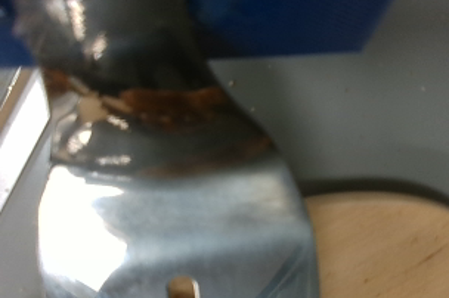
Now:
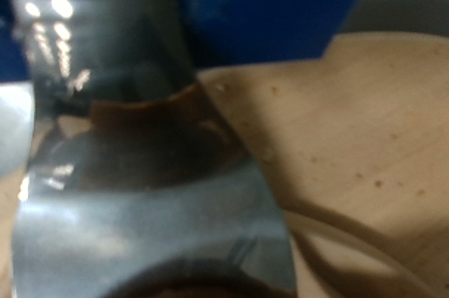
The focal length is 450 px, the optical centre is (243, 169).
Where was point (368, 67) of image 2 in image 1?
[342, 228]
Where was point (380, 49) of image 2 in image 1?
[352, 214]
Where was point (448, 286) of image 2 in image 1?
out of view
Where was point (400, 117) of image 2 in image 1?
[371, 265]
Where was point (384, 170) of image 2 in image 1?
out of view
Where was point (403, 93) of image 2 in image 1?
[373, 247]
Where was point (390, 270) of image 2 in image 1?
out of view
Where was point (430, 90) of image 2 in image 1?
[395, 243]
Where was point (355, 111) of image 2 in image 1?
[332, 262]
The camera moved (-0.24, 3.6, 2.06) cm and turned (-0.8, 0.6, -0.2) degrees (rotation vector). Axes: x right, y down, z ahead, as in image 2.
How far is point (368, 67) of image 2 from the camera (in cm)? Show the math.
Same point in image 1: (342, 228)
Lens distortion: small
With the camera's turn undone = (342, 228) rotated by (0.8, -0.6, 0.2) degrees = (337, 222)
Parallax in y = 222 − 67 = 155 px
Pixels from centre = 222 − 169 = 53 px
Depth = (focal length × move down − pixels from centre × move ahead) / parallax = (450 × 3.6 − 53 × 2.06) / 155 = (1620 − 109.18) / 155 = 1510.82 / 155 = 9.7 cm
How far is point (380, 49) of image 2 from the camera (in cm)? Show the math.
Same point in image 1: (352, 214)
Lens distortion: small
With the camera's turn undone = (352, 214) rotated by (0.8, -0.6, 0.2) degrees = (347, 208)
Parallax in y = 208 − 49 = 159 px
Pixels from centre = 208 − 169 = 39 px
Depth = (focal length × move down − pixels from centre × move ahead) / parallax = (450 × 3.6 − 39 × 2.06) / 159 = (1620 − 80.34) / 159 = 1539.66 / 159 = 9.7 cm
